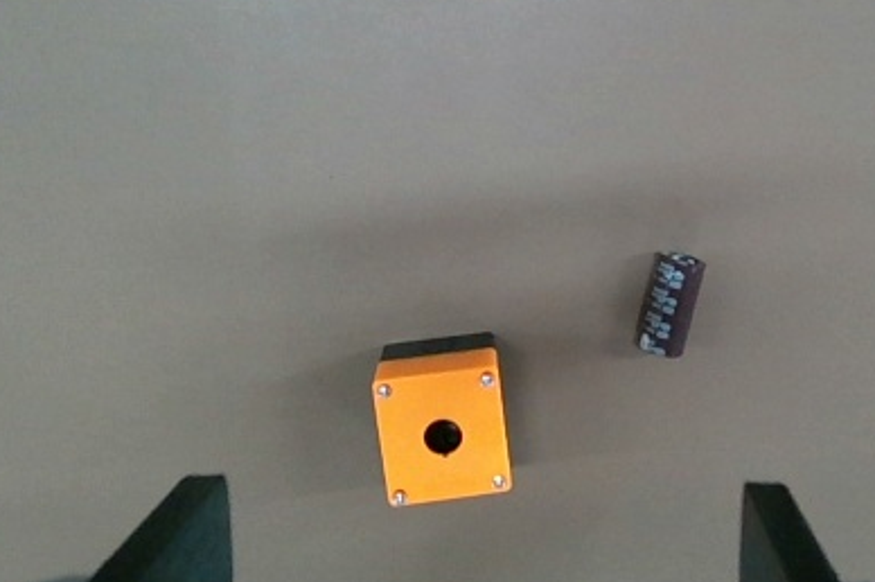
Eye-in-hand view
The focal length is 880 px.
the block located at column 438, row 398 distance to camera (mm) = 495
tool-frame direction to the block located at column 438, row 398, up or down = down
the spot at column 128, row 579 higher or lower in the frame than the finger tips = lower
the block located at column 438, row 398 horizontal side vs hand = left
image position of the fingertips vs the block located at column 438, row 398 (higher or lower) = lower
